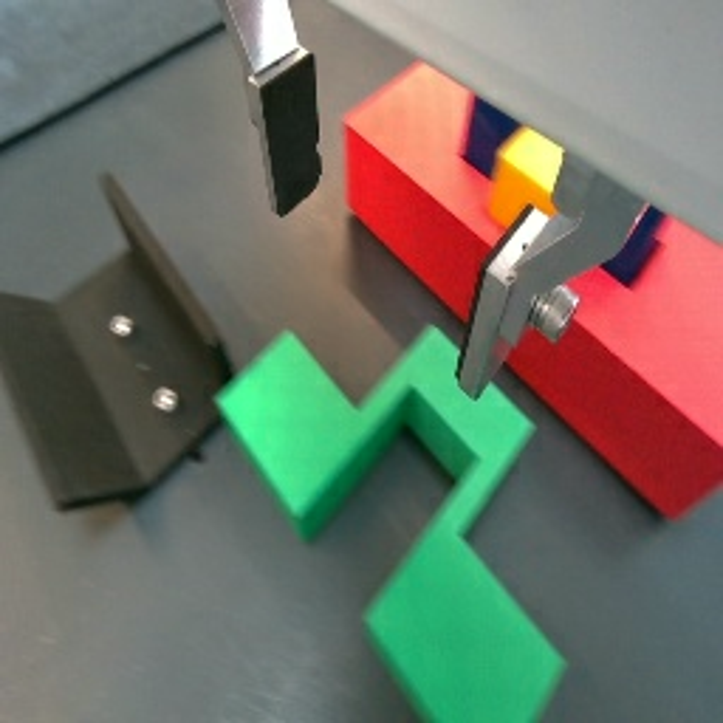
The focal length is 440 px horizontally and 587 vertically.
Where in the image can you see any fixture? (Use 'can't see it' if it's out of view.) (114, 354)
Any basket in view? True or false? False.
